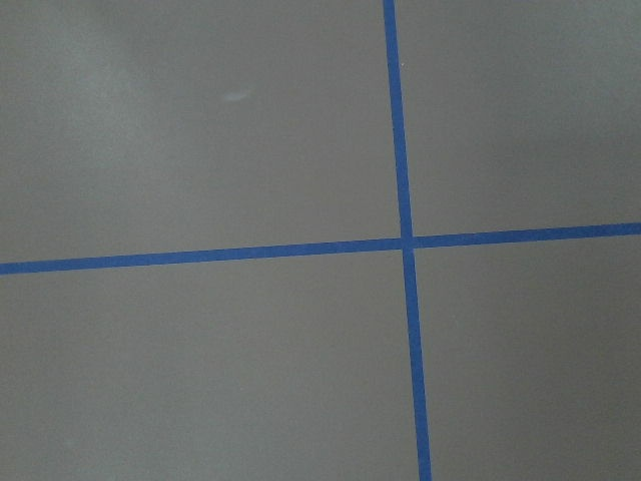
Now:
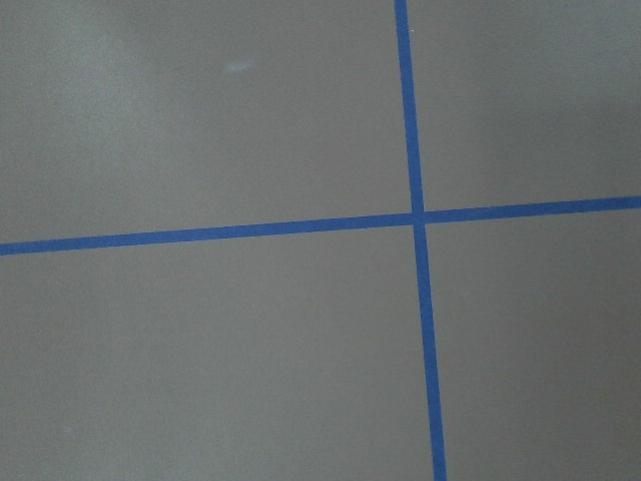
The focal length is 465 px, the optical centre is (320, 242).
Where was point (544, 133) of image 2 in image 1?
[527, 163]
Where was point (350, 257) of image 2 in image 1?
[341, 279]
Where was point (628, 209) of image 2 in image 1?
[607, 237]
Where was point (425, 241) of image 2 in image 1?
[413, 265]
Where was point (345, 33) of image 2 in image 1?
[338, 66]
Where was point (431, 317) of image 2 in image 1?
[418, 338]
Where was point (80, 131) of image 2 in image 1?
[84, 156]
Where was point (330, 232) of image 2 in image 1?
[322, 256]
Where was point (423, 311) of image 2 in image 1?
[411, 332]
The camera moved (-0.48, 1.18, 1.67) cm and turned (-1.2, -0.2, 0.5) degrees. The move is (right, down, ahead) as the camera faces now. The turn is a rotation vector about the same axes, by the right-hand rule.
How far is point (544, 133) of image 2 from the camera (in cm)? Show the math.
Match in image 1: (527, 163)
Lens distortion: small
Corrected for the turn = (527, 163) rotated by (1.2, 0.2, -0.5) degrees = (529, 151)
Shift in y = 151 - 133 = 18 px
Pixels from centre = 151 - 242 = -91 px
Depth = (focal length * move down - pixels from centre * move ahead) / shift = (465 * 1.18 - (-91) * 1.67) / 18 = (548.7 - (-151.97)) / 18 = 700.67 / 18 = 38.9 cm
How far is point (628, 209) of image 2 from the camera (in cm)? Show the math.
Match in image 1: (607, 237)
Lens distortion: small
Corrected for the turn = (607, 237) rotated by (1.2, 0.2, -0.5) degrees = (609, 225)
Shift in x = 609 - 628 = -19 px
Pixels from centre = 609 - 320 = 289 px
Depth = (focal length * move right - pixels from centre * move ahead) / shift = (465 * (-0.48) - 289 * 1.67) / (-19) = (-223.2 - 482.63) / (-19) = -705.83 / (-19) = 37.1 cm
